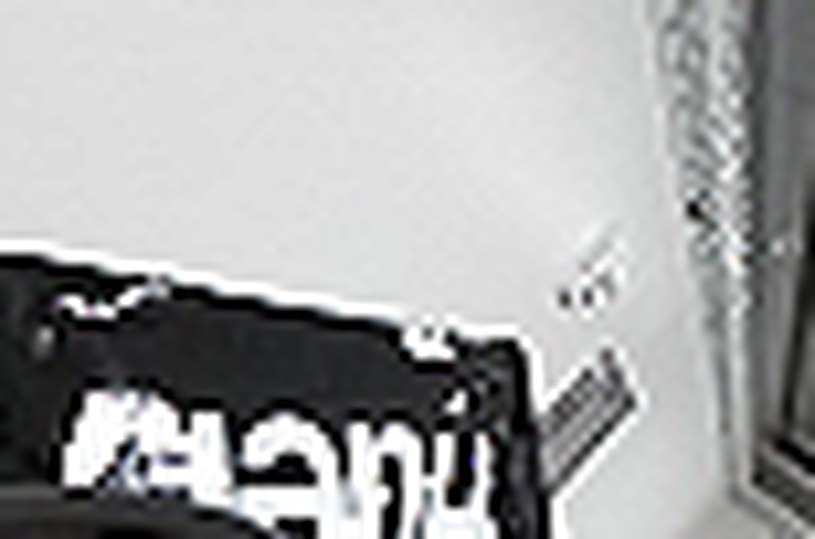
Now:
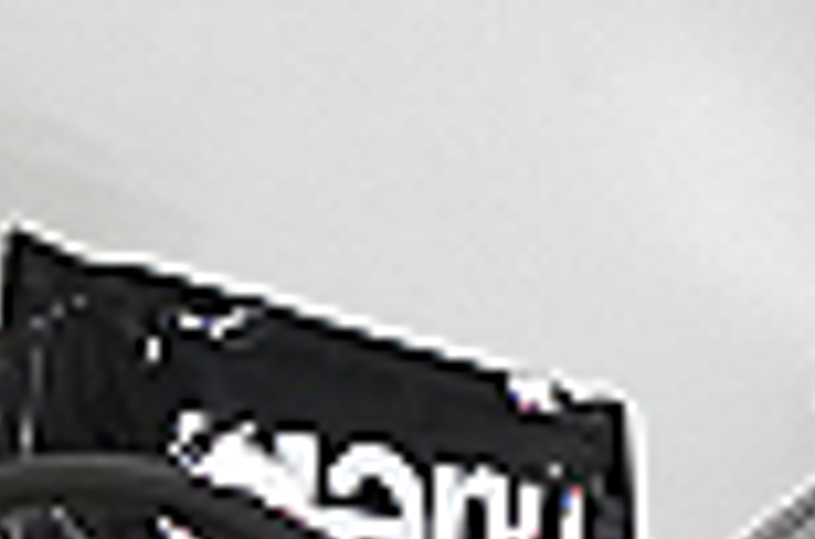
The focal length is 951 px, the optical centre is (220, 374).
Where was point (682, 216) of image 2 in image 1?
[369, 125]
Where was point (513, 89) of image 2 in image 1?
[168, 8]
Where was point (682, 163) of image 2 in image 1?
[355, 75]
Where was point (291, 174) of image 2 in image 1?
out of view
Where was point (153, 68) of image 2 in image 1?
out of view
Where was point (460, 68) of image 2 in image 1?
out of view
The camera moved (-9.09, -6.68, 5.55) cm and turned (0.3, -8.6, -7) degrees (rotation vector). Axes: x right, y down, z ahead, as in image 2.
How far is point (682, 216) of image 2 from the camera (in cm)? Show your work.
Match in image 1: (369, 125)
Lens distortion: small
With the camera's turn undone = (369, 125) rotated by (-0.3, 8.6, 7) degrees = (550, 151)
Parallax in x = 550 - 682 = -132 px
Pixels from centre = 550 - 220 = 330 px
Depth = (focal length * move right - pixels from centre * move ahead) / parallax = (951 * (-9.09) - 330 * 5.55) / (-132) = (-8644.59 - 1831.5) / (-132) = -10476.09 / (-132) = 79.4 cm
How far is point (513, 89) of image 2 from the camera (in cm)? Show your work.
Match in image 1: (168, 8)
Lens distortion: small
With the camera's turn undone = (168, 8) rotated by (-0.3, 8.6, 7) degrees = (356, 16)
Parallax in x = 356 - 513 = -157 px
Pixels from centre = 356 - 220 = 136 px
Depth = (focal length * move right - pixels from centre * move ahead) / parallax = (951 * (-9.09) - 136 * 5.55) / (-157) = (-8644.59 - 754.8) / (-157) = -9399.39 / (-157) = 59.9 cm
